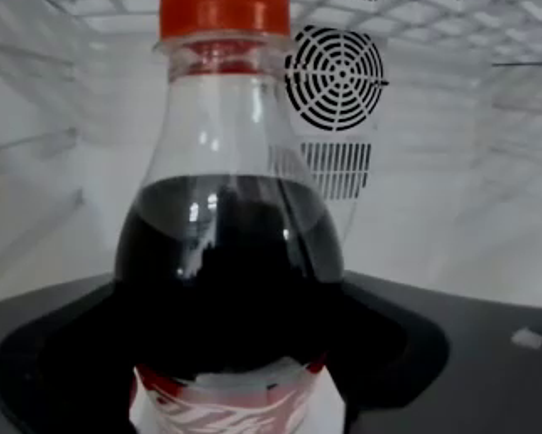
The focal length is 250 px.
Input: I want to know how far the round fan vent at pixel (336, 74) is from the camera. Reply in plain English.
Output: Maybe 0.149 m.
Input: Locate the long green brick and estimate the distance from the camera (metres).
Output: This photo doesn't show any long green brick.
